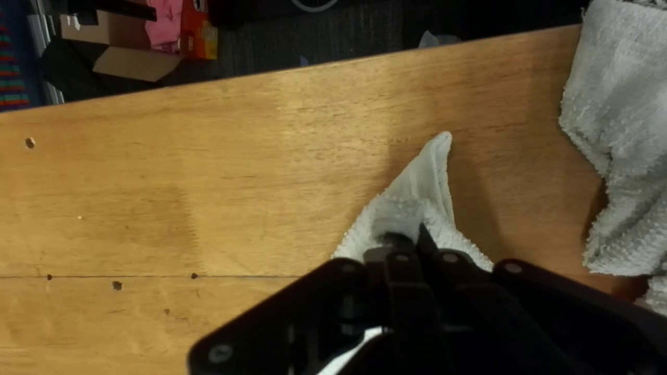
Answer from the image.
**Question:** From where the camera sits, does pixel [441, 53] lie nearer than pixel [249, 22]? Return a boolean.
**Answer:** true

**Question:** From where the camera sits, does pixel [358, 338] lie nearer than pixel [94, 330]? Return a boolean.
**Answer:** true

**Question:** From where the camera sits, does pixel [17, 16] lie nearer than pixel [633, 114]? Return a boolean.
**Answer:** false

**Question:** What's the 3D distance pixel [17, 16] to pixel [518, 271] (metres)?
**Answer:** 1.554

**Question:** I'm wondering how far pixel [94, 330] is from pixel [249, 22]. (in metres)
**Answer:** 0.987

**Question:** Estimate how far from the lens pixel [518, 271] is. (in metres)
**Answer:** 0.117

